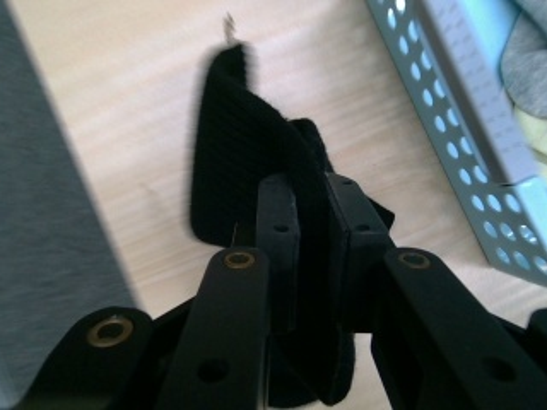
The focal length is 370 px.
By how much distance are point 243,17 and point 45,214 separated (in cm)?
81.6

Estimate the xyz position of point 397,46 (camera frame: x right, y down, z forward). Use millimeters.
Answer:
(67, -85, 197)

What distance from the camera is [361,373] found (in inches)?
8.31

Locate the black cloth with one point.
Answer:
(229,154)

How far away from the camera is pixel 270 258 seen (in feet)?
0.276

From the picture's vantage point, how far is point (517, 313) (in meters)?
0.209

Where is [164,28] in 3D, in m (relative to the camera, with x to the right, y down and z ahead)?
(-0.063, -0.103, 0.216)

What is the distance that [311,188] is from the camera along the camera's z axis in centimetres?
10.4

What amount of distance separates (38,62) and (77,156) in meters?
0.060

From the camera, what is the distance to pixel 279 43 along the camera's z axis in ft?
0.703

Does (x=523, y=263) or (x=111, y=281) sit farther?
(x=111, y=281)

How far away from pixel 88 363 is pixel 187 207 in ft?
0.532

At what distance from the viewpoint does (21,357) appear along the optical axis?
855mm

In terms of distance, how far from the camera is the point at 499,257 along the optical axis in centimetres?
19.2

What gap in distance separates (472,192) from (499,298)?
7.1 cm

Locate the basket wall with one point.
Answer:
(469,139)

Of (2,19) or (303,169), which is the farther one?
(2,19)

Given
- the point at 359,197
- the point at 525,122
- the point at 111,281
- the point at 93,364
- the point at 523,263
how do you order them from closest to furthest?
1. the point at 93,364
2. the point at 359,197
3. the point at 523,263
4. the point at 525,122
5. the point at 111,281

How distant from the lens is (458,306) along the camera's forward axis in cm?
6.2
